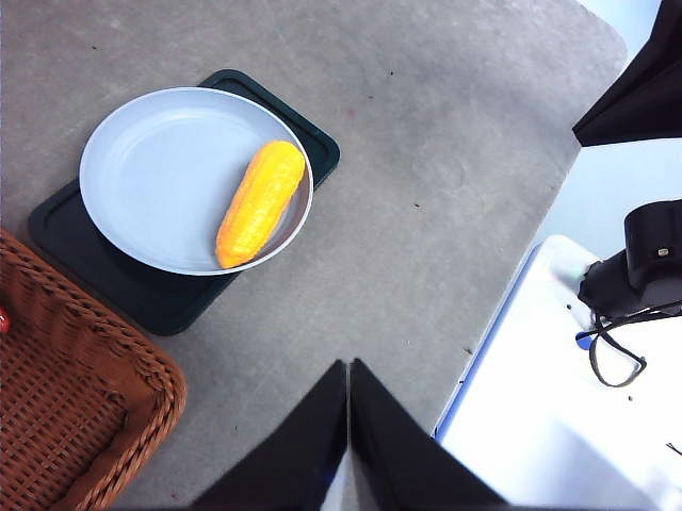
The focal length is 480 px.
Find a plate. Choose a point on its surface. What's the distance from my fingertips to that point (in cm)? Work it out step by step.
Where the fingertips would meet: at (352, 372), depth ≈ 12.3 cm
Plate: at (164, 162), depth ≈ 47.1 cm
Forward = object depth - fingertip depth = 47.1 - 12.3 = 34.8 cm
Right of the fingertips ≈ -18.0 cm
Down from the fingertips ≈ -12.1 cm
Distance = √(forward² + right² + down²) = √(34.8² + (-18.0)² + (-12.1)²) = 41.0 cm
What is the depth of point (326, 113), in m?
0.56
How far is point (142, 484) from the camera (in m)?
0.36
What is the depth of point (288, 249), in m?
0.47
